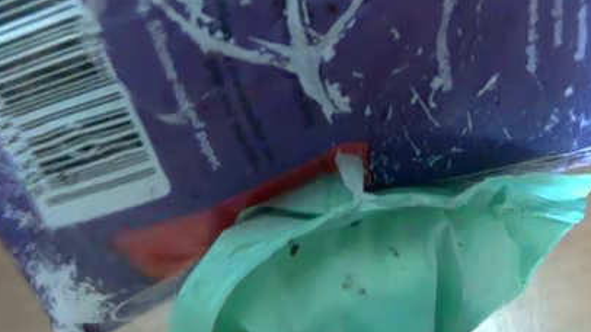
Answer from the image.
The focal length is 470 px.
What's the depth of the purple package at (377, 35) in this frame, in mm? 71 millimeters, roughly.
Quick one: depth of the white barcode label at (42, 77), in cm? 7.6 centimeters from the camera.
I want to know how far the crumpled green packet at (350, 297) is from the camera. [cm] Somewhere near 6.9 centimeters.
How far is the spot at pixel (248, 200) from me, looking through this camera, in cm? Estimated at 8.5 centimeters.
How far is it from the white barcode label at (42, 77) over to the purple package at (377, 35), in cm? Looks like 5.0 centimeters.
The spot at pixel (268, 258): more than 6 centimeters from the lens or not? yes
